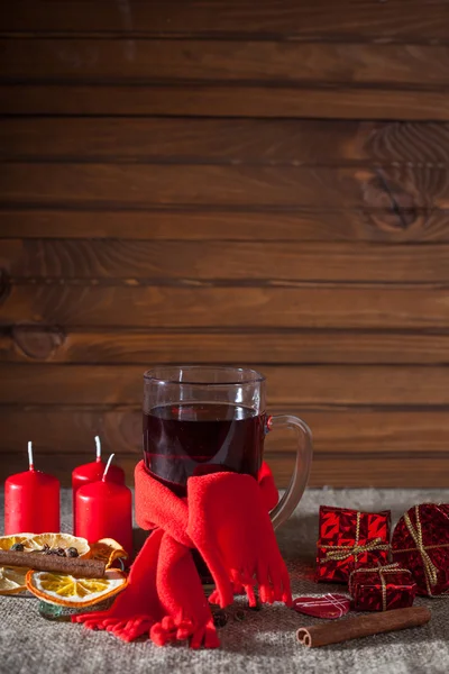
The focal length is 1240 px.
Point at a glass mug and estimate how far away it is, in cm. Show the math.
Pixel: (213, 428)
Endpoints: (144, 397), (308, 471)
Size in pixels = sqrt((308 - 144)**2 + (471 - 397)**2) = 180 px
Physical size ~ 12.1 cm
Depth = focal length * physical size / size in pixels = 1240 * 12.1 / 180 = 83.4 cm
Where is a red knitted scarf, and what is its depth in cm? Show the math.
Pixel: (173, 565)
Endpoints: (119, 635), (272, 477)
Size in pixels = sqrt((272 - 119)**2 + (635 - 477)**2) = 220 px
Physical size ~ 13.9 cm
Depth = focal length * physical size / size in pixels = 1240 * 13.9 / 220 = 78.3 cm
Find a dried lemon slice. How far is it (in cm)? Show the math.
Pixel: (74, 588)
Endpoints: (27, 588), (125, 586)
Size in pixels = sqrt((125 - 27)**2 + (588 - 586)**2) = 98 px
Physical size ~ 6.3 cm
Depth = focal length * physical size / size in pixels = 1240 * 6.3 / 98 = 79.7 cm
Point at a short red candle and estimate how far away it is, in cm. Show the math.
Pixel: (104, 511)
Endpoints: (94, 482), (130, 555)
Size in pixels = sqrt((130 - 94)**2 + (555 - 482)**2) = 81 px
Physical size ~ 5.8 cm
Depth = focal length * physical size / size in pixels = 1240 * 5.8 / 81 = 88.8 cm
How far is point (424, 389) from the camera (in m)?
1.15
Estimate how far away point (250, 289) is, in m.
1.13
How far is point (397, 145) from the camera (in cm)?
111.8
